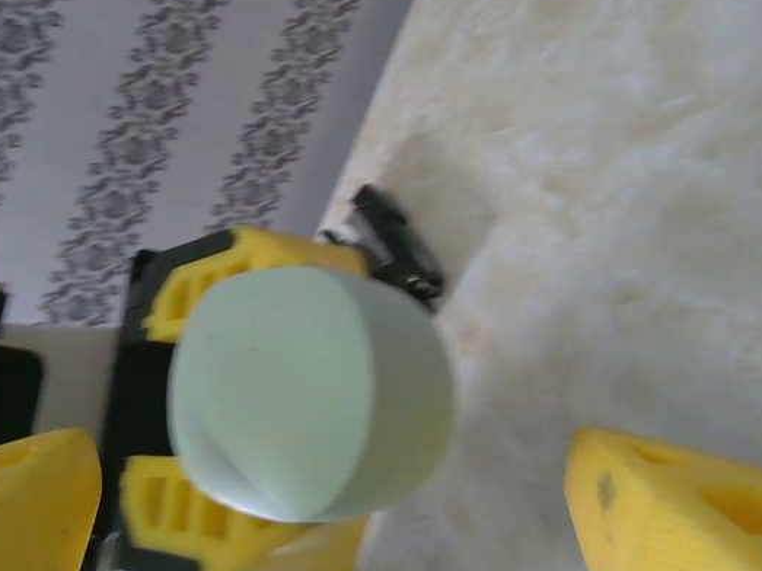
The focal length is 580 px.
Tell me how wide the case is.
3.8 cm.

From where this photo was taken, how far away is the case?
8.7 cm.

